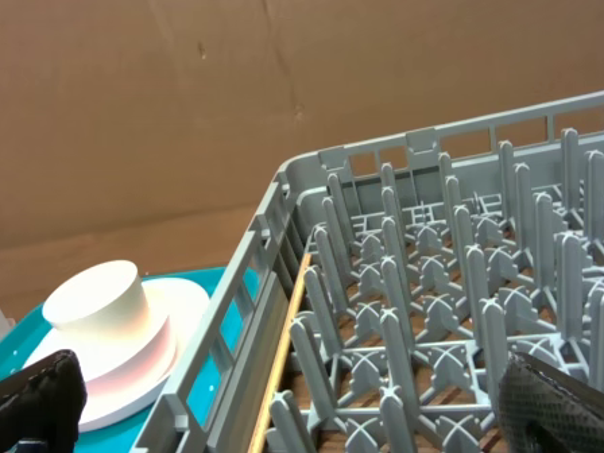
**If the gripper were to line up with the teal tray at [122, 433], would it shift left or right?**
left

**In the left-right direction, how far is the dish rack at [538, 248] from the fingers, in centimetres?**
right by 18.2 centimetres

**fingertips to the dish rack, forward component along the gripper's pointing direction only, in centimetres?**
21.2 centimetres

**Advance the TCP 8 centimetres along its approach direction: would it remain short of the teal tray? (yes/no)**
yes

**In the end effector frame, what up/down move lines me up with the teal tray, in centimetres?**
down by 21.6 centimetres

